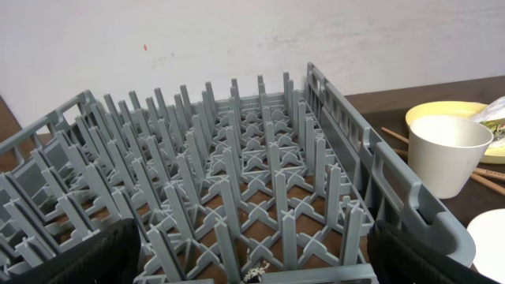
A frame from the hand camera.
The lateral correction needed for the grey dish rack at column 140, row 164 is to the left.
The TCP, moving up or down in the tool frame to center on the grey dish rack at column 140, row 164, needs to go 7.9 cm down.
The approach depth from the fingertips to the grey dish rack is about 18.0 cm.
